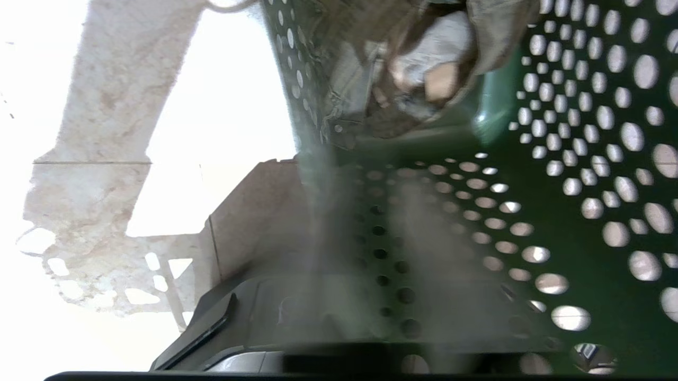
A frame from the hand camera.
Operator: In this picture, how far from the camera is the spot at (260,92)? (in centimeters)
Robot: 44.8 centimetres.
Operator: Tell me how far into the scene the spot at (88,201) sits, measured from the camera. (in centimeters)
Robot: 48.8 centimetres.
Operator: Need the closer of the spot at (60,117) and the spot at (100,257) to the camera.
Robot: The spot at (60,117).
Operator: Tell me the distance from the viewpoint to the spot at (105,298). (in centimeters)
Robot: 57.7 centimetres.
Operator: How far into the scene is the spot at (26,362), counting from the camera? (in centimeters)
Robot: 62.3 centimetres.
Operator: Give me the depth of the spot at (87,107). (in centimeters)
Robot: 42.8 centimetres.
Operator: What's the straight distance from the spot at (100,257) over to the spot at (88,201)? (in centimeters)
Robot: 10.3 centimetres.
